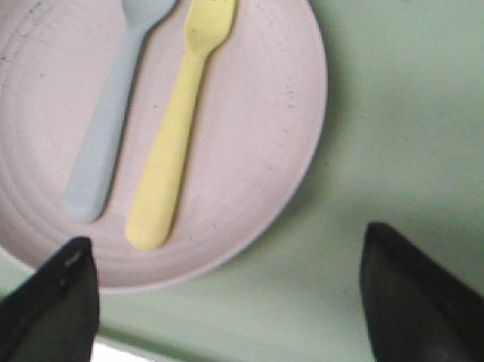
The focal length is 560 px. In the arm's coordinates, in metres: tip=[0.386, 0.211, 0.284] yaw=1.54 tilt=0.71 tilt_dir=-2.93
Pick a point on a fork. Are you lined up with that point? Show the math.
Fork: at (210, 18)
Spot straight below the gripper: (306, 293)
Gap right in the image ≈ -0.043 m
Gap up in the image ≈ 0.146 m
Image right, in the arm's axes = (cos(yaw), sin(yaw)) = (cos(1.54), sin(1.54)) = (0.031, 1.000)
Image up, in the arm's axes = (-sin(yaw), cos(yaw)) = (-1.000, 0.031)
Move = gap right × image right + gap up × image up = -0.043 × (0.031, 1.000) + 0.146 × (-1.000, 0.031) = (-0.147, -0.038) m
New position = tip + move = (0.386, 0.211) + (-0.147, -0.038) = (0.239, 0.173) m
Distance to move = √((-0.147)² + (-0.038)²) = 0.152 m
Lined up (within 0.02 m)? 0.152 ≥ 0.02, so no
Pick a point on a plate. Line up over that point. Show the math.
Plate: at (35, 52)
Spot straight below the gripper: (306, 293)
Gap right in the image ≈ -0.146 m
Gap up in the image ≈ 0.137 m
Image right, in the arm's axes = (cos(yaw), sin(yaw)) = (cos(1.54), sin(1.54)) = (0.031, 1.000)
Image up, in the arm's axes = (-sin(yaw), cos(yaw)) = (-1.000, 0.031)
Move = gap right × image right + gap up × image up = -0.146 × (0.031, 1.000) + 0.137 × (-1.000, 0.031) = (-0.142, -0.142) m
New position = tip + move = (0.386, 0.211) + (-0.142, -0.142) = (0.244, 0.069) m
Distance to move = √((-0.142)² + (-0.142)²) = 0.201 m
Lined up already (within 0.02 m)? 0.201 ≥ 0.02, so no
